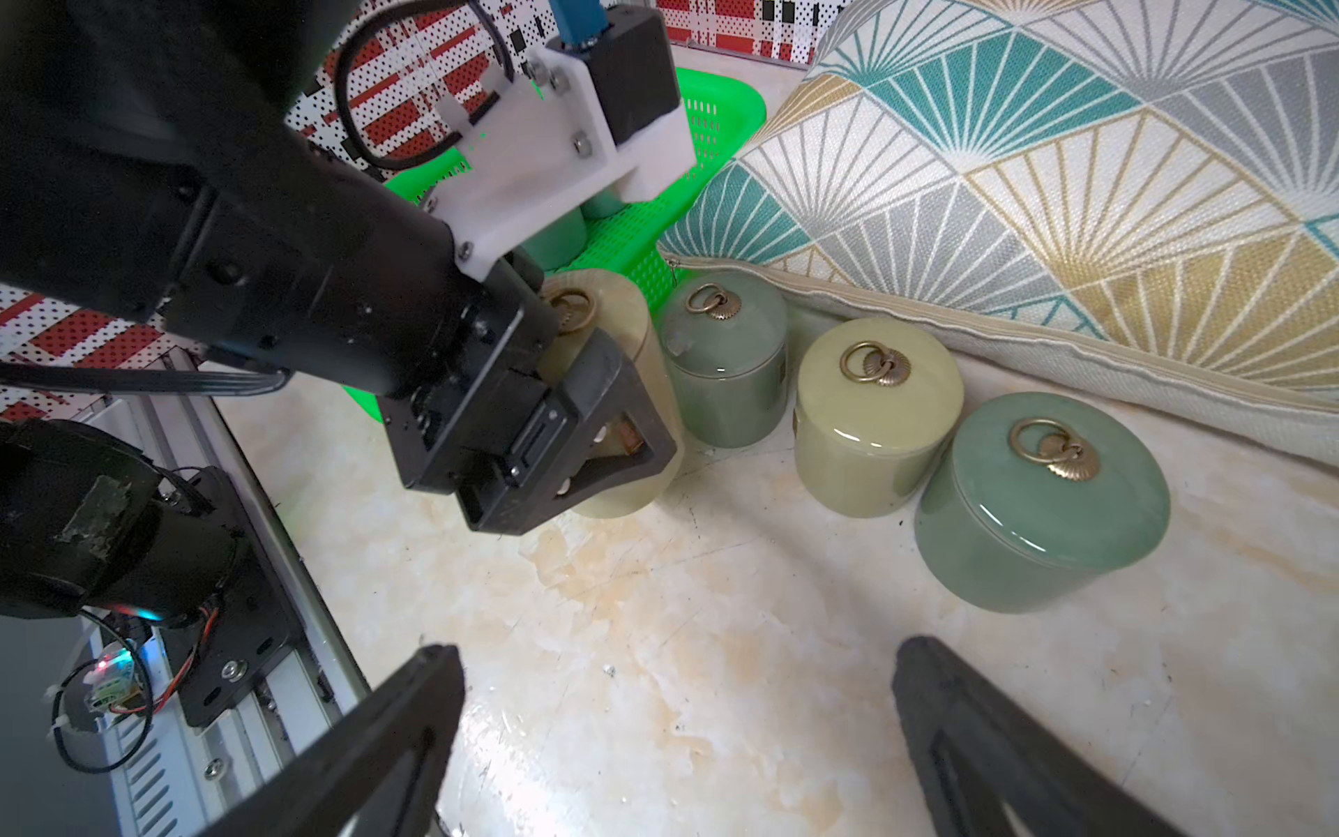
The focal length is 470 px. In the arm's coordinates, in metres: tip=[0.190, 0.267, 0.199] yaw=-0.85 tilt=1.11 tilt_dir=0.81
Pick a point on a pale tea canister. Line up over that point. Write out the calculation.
Pale tea canister: at (646, 339)
Spot straight below the gripper: (733, 745)
Error right in the picture ≈ -0.014 m
Error up in the picture ≈ 0.110 m
Picture right, in the arm's axes = (cos(yaw), sin(yaw)) = (cos(-0.85), sin(-0.85)) = (0.660, -0.751)
Picture up, in the arm's axes = (-sin(yaw), cos(yaw)) = (0.751, 0.660)
Move = error right × picture right + error up × picture up = -0.014 × (0.660, -0.751) + 0.110 × (0.751, 0.660) = (0.073, 0.083) m
Target = tip + move = (0.190, 0.267) + (0.073, 0.083) = (0.263, 0.350) m
Length of the move = √(0.073² + 0.083²) = 0.111 m
Lined up before moving (within 0.02 m)? 0.111 ≥ 0.02, so no
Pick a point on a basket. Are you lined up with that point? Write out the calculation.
Basket: at (723, 109)
Spot straight below the gripper: (733, 745)
Error right in the picture ≈ 0.028 m (measured parallel to the ground, though from here the point appears left of the landing spot)
Error up in the picture ≈ 0.431 m
Picture right, in the arm's axes = (cos(yaw), sin(yaw)) = (cos(-0.85), sin(-0.85)) = (0.660, -0.751)
Picture up, in the arm's axes = (-sin(yaw), cos(yaw)) = (0.751, 0.660)
Move = error right × picture right + error up × picture up = 0.028 × (0.660, -0.751) + 0.431 × (0.751, 0.660) = (0.342, 0.263) m
Target = tip + move = (0.190, 0.267) + (0.342, 0.263) = (0.532, 0.530) m
Length of the move = √(0.342² + 0.263²) = 0.431 m
Lined up (within 0.02 m)? 0.431 ≥ 0.02, so no
